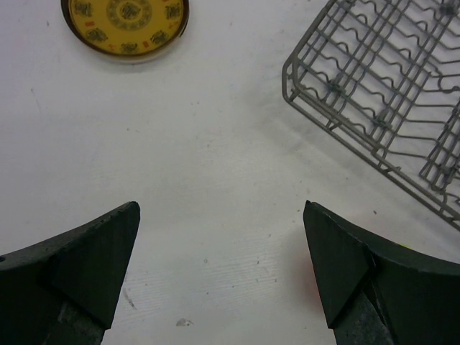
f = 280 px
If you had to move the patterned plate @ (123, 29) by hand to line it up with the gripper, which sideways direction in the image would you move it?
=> Right
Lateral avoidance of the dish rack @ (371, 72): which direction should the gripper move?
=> Left
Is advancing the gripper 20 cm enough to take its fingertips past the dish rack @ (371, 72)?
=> No
